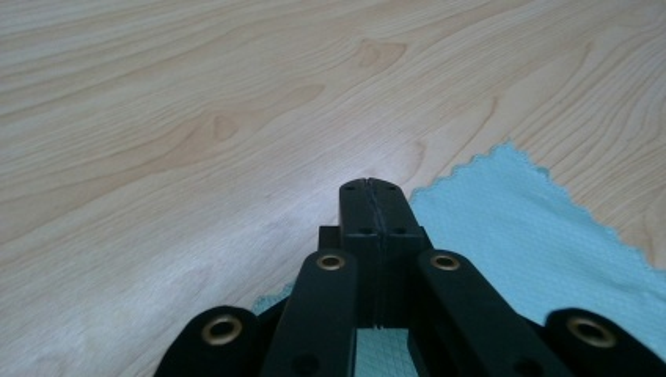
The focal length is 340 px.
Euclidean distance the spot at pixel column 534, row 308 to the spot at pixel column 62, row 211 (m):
0.195
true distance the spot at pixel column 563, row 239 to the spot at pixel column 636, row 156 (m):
0.086
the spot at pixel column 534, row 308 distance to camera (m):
0.141
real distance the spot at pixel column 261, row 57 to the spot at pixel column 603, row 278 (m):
0.202
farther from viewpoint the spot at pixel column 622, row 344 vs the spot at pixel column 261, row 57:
spot at pixel column 261, row 57
